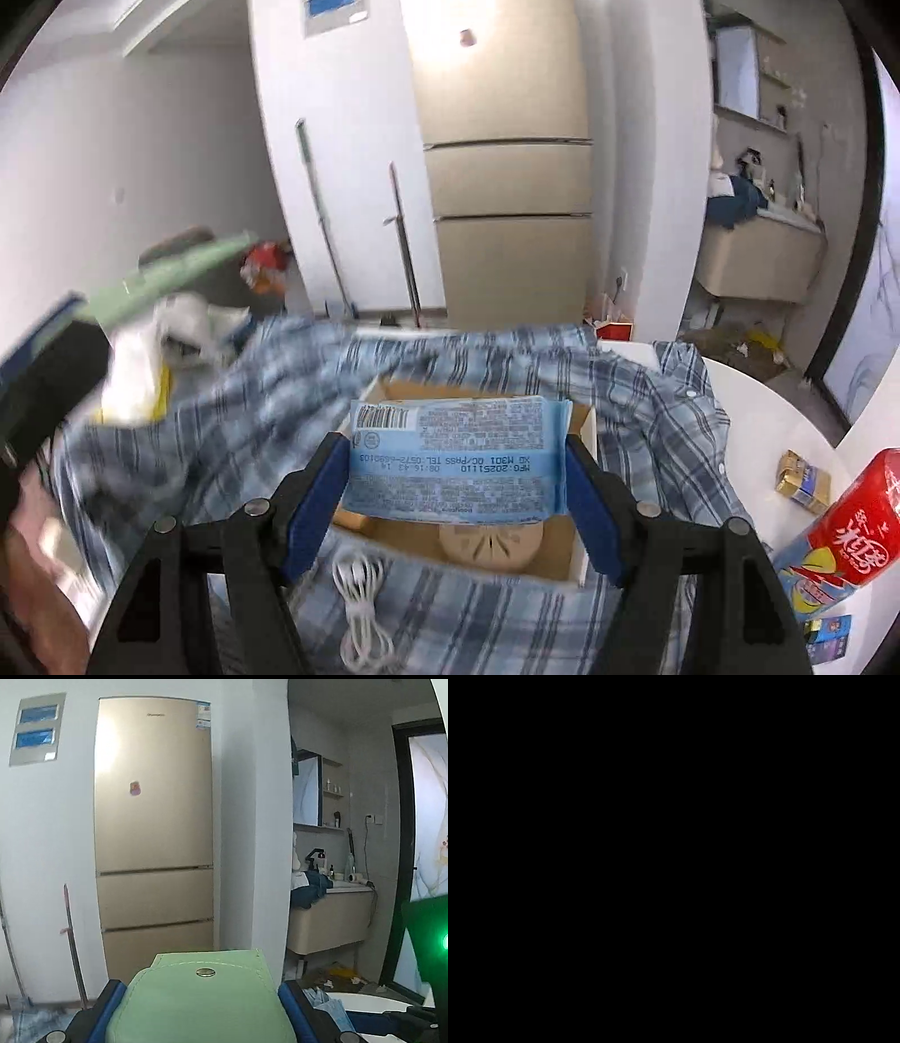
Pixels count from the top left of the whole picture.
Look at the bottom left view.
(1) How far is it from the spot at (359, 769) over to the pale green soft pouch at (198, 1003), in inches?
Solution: 98.8
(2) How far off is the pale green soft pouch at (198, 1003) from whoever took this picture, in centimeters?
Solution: 10.0
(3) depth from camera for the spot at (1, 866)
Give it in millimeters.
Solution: 1248
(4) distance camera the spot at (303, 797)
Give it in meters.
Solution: 2.207
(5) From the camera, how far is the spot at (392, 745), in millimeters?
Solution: 1762
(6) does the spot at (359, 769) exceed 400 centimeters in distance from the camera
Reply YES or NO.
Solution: NO
